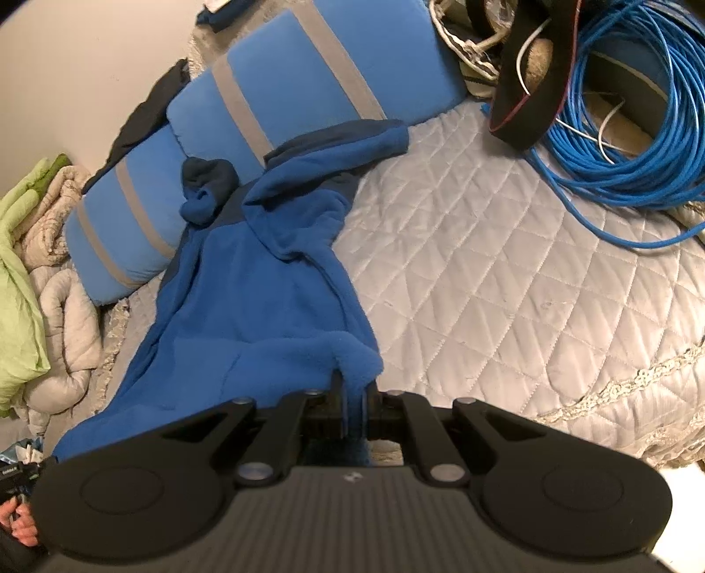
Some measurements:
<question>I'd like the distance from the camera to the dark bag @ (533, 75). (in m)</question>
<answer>About 0.308 m</answer>
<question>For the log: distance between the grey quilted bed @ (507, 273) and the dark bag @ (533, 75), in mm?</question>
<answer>About 293 mm</answer>
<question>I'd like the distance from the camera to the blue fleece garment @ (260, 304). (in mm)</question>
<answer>About 432 mm</answer>
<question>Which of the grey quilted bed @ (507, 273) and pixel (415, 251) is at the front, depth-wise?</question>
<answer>The grey quilted bed @ (507, 273)</answer>
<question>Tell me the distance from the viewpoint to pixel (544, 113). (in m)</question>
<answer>About 0.290 m</answer>
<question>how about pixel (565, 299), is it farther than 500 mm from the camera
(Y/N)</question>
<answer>N</answer>
